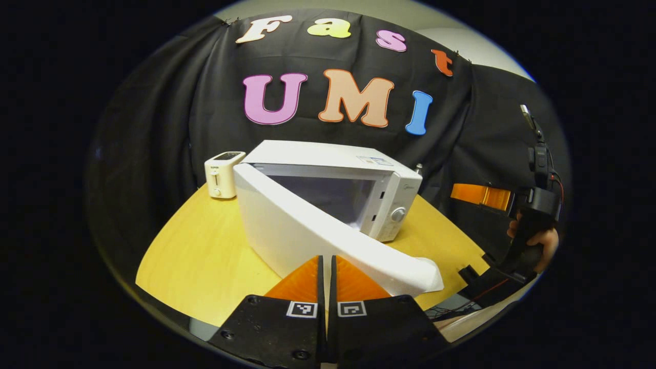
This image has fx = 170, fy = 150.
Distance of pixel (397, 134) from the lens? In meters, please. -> 0.756
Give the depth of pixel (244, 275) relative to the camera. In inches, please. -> 10.9
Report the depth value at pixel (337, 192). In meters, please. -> 0.576
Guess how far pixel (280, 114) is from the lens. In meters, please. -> 0.674
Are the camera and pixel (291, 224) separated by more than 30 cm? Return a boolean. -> false
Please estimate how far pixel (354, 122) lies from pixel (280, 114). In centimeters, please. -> 35.3
